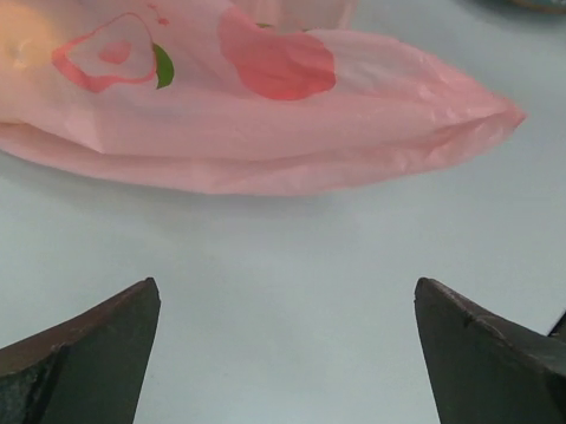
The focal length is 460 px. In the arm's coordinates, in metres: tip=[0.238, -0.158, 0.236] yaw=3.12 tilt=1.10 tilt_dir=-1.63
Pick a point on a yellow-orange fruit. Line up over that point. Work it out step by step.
Yellow-orange fruit: at (12, 37)
Spot straight below the gripper: (267, 319)
Offset right in the picture ≈ -0.181 m
Offset up in the picture ≈ 0.191 m
Picture right, in the arm's axes = (cos(yaw), sin(yaw)) = (cos(3.12), sin(3.12)) = (-1.000, 0.022)
Picture up, in the arm's axes = (-sin(yaw), cos(yaw)) = (-0.022, -1.000)
Move = offset right · picture right + offset up · picture up = -0.181 · (-1.000, 0.022) + 0.191 · (-0.022, -1.000) = (0.177, -0.195) m
Target = tip + move = (0.238, -0.158) + (0.177, -0.195) = (0.415, -0.353) m
Distance to move = √(0.177² + (-0.195)²) = 0.263 m
Lined up before the move (within 0.02 m)? 0.263 ≥ 0.02, so no
